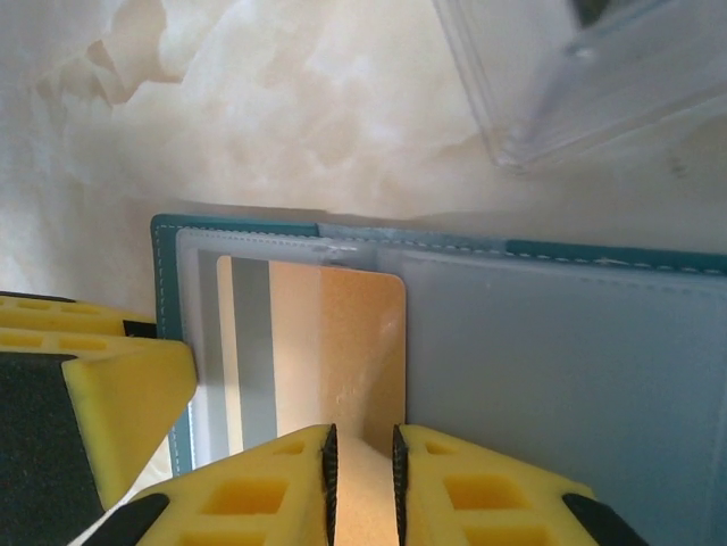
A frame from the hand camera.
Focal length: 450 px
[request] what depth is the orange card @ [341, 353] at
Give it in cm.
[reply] 10.3 centimetres.
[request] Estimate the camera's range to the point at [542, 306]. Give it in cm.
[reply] 8.3 centimetres.
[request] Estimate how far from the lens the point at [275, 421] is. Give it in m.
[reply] 0.118 metres.
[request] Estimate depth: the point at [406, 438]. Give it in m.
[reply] 0.082 metres.
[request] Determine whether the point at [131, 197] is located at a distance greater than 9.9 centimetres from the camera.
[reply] Yes.
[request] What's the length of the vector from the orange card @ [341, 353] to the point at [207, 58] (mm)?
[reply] 84 millimetres.
